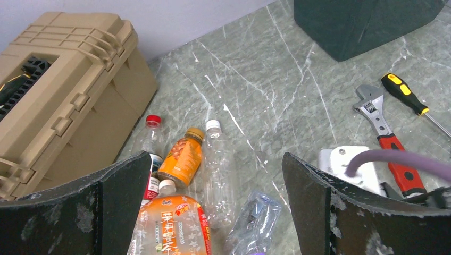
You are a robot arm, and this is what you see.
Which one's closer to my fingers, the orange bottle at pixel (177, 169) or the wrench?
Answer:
the orange bottle
